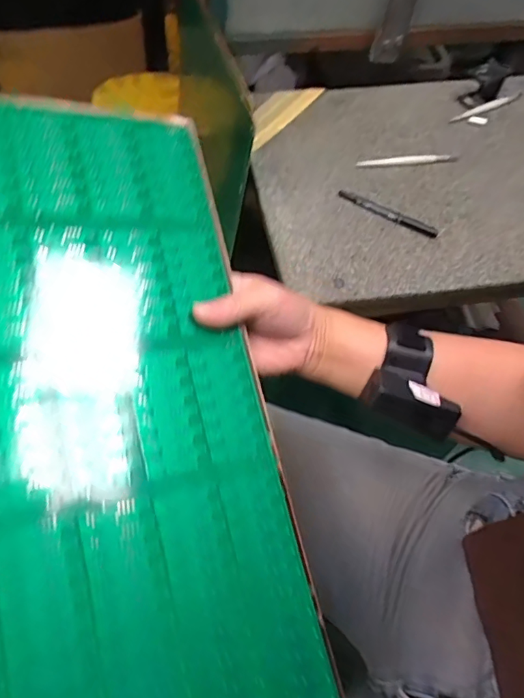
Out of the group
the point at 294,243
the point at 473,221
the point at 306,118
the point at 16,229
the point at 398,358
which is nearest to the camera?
the point at 16,229

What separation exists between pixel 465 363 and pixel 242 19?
637 millimetres

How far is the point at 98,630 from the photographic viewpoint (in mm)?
233

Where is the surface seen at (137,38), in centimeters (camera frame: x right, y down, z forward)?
(-30.2, -73.7, 120.0)

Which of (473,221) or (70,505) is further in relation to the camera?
(473,221)

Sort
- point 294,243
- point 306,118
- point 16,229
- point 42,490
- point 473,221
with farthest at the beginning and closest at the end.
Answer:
point 306,118
point 473,221
point 294,243
point 16,229
point 42,490

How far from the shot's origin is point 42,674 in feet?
0.71

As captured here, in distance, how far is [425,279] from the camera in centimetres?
62.2

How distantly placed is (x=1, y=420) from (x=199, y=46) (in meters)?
1.14

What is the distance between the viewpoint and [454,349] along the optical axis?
1.338 feet

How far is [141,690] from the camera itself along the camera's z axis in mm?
235

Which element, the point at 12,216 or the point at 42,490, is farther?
the point at 12,216

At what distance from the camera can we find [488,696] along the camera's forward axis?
0.32m

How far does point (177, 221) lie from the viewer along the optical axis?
0.35 meters

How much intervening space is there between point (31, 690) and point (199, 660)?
0.09m

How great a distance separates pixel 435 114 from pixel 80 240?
0.72 metres

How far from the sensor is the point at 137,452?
28.3 cm

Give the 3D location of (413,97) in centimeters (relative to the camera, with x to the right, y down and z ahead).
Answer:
(24.5, -40.9, 85.4)

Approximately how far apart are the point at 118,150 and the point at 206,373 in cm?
17.1

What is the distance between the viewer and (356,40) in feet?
2.65

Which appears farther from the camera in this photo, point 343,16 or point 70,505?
point 343,16

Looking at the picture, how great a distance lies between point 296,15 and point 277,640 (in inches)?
33.13

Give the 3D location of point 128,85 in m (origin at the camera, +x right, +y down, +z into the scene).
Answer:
(-0.294, -0.568, 1.081)
